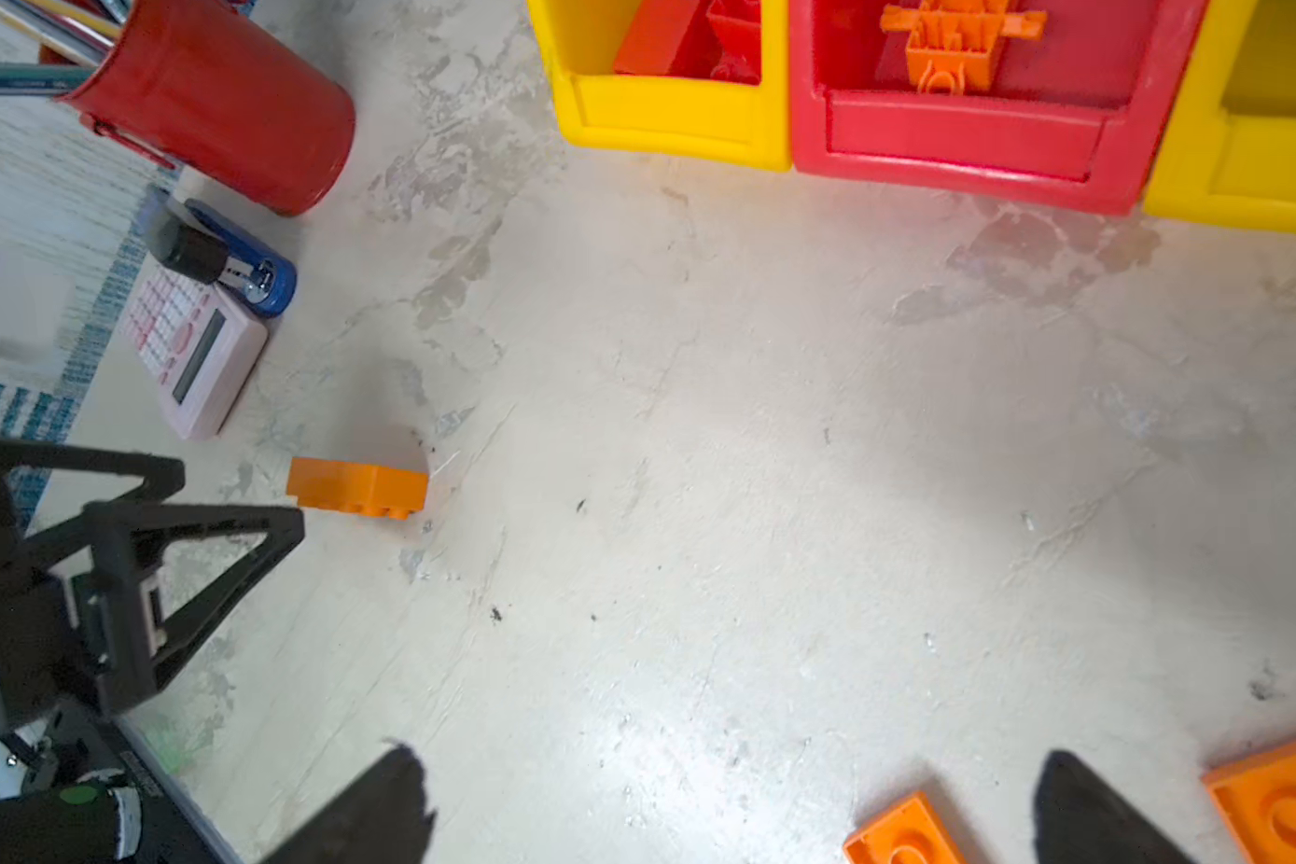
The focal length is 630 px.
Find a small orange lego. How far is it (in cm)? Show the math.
Position in the image: (351, 487)
Edges: (287, 480), (425, 497)
Apparent span = √((425 − 287)² + (497 − 480)²) = 139 px
Real span ≈ 7.1 cm
Depth = focal length × real span / apparent span = 630 × 7.1 / 139 = 32.2 cm
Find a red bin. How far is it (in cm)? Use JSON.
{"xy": [202, 90], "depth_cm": 34.3}
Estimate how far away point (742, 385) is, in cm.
27.8
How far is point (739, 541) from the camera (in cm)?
26.5
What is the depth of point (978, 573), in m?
0.229
